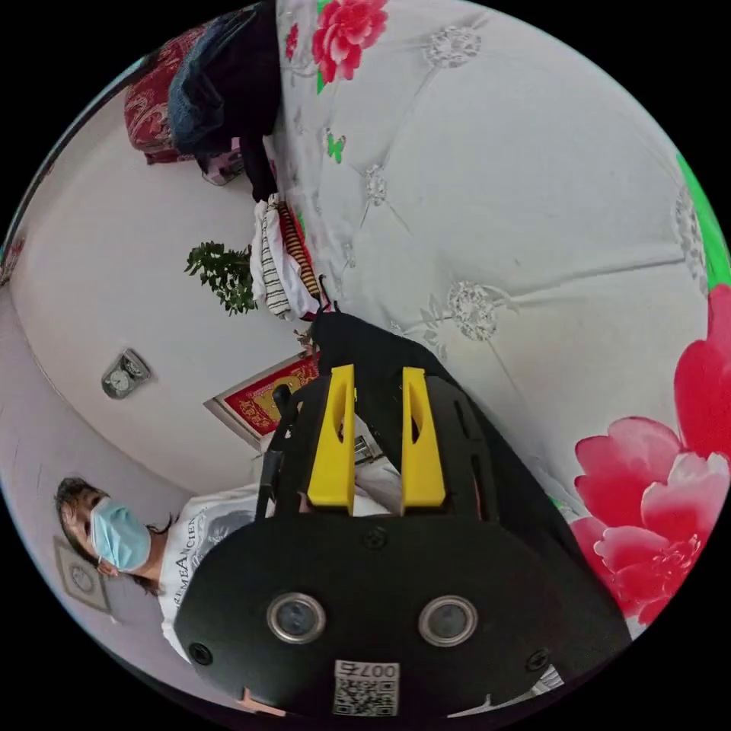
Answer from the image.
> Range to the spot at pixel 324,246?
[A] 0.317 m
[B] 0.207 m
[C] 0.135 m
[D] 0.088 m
[A]
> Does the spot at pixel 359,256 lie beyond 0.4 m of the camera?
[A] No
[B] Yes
[A]
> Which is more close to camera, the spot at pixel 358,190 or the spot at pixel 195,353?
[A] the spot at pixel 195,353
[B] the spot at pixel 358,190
[B]
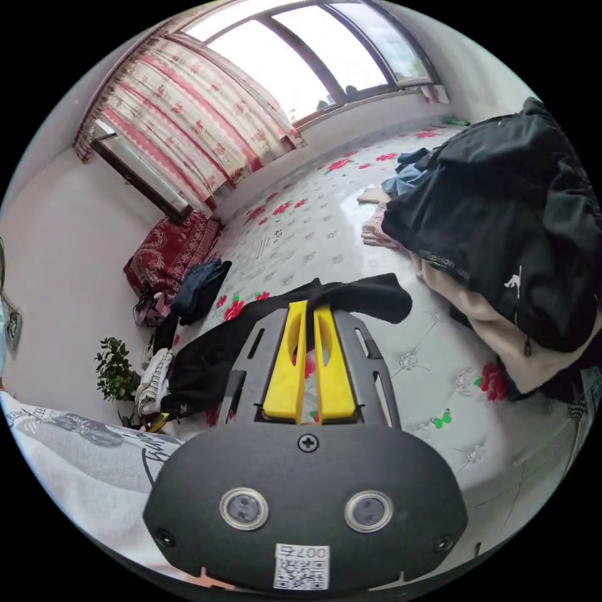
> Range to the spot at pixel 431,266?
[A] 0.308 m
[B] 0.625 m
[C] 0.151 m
[A]
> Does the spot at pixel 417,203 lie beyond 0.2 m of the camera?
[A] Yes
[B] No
[A]
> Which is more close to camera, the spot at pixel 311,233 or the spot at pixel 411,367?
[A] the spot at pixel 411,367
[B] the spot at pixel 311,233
[A]
